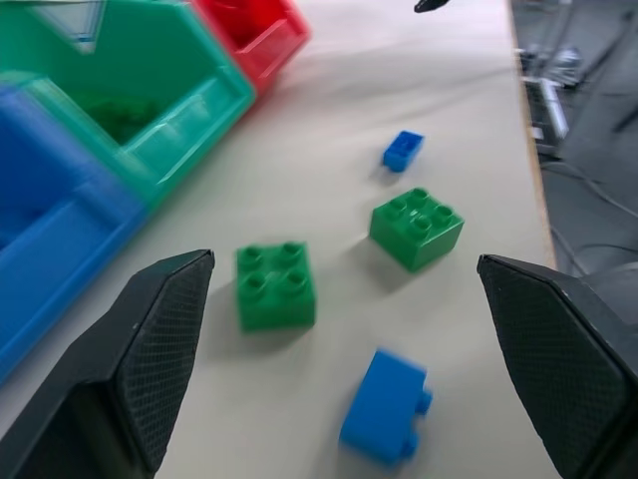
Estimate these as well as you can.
Which of the two, the green block @ (413, 227) or the blue block @ (391, 394), is further from the camera? Tell me briefly. The farther one is the green block.
Let me know whether the blue block @ (391, 394) exceeds 8 millimeters in width. Answer yes or no. Yes.
Does the green block @ (413, 227) measure wider than 20 millimeters across? Answer yes or no. Yes.
